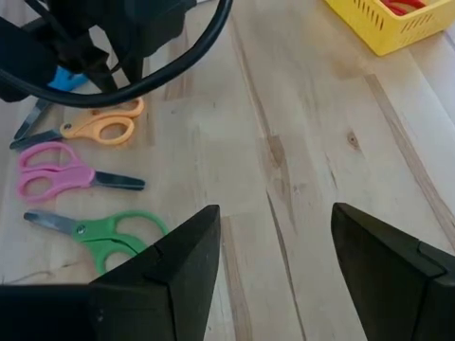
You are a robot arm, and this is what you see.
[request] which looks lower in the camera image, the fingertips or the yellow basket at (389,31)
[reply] the fingertips
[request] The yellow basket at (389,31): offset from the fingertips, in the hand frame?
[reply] 4.4 in to the right, 2.9 in up and 8.2 in forward
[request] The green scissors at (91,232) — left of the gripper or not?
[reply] yes
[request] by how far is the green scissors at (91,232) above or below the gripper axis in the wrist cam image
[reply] 2.9 in down
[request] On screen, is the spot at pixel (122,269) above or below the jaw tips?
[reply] below
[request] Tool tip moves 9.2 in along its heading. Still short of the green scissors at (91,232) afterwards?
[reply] no
